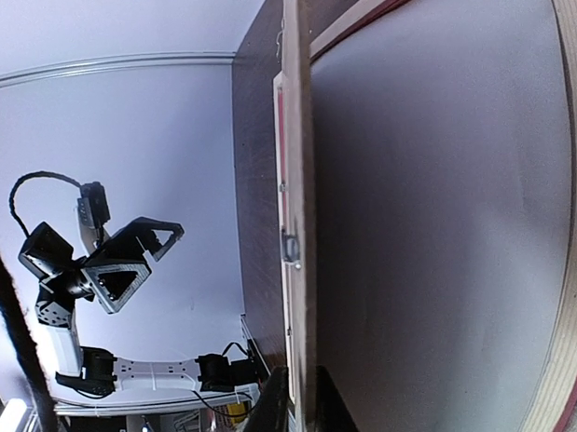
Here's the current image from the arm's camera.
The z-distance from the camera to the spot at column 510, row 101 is 0.106 m.
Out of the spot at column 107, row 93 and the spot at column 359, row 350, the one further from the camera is the spot at column 107, row 93.
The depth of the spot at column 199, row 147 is 0.788 m.
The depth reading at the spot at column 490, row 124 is 0.119 m.
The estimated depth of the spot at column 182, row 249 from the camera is 0.804 m.
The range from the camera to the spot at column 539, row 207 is 0.100 m.
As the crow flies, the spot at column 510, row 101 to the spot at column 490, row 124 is 0.015 m.
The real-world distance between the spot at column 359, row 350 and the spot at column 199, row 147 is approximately 0.678 m.
